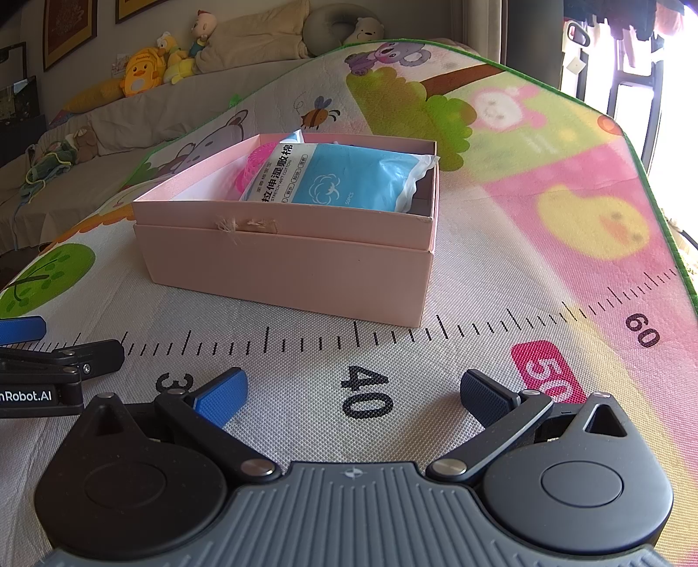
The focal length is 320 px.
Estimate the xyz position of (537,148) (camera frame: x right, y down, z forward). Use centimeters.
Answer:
(23.3, -18.5, 33.4)

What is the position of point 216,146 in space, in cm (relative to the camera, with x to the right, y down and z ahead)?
(-29.9, -32.2, 61.1)

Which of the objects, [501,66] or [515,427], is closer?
[515,427]

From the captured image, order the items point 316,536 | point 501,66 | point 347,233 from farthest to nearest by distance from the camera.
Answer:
point 501,66
point 347,233
point 316,536

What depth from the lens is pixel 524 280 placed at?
8.62 inches

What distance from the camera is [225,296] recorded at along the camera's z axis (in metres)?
0.203

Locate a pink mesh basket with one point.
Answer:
(251,168)

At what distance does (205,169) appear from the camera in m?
0.242

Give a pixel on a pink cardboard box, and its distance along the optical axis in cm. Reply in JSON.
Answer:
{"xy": [288, 270], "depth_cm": 17.7}

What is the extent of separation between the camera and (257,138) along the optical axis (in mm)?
305

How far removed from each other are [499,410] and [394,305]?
0.088 meters

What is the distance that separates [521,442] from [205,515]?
69 millimetres

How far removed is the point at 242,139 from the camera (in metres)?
0.589

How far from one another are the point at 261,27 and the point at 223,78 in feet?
0.883

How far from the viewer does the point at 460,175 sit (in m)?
0.357

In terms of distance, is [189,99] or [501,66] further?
[189,99]

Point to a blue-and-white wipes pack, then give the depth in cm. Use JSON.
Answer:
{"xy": [344, 176], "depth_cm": 17.0}

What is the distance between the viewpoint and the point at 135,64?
3.380ft

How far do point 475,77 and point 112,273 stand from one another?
53.3cm

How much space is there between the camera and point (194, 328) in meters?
0.181
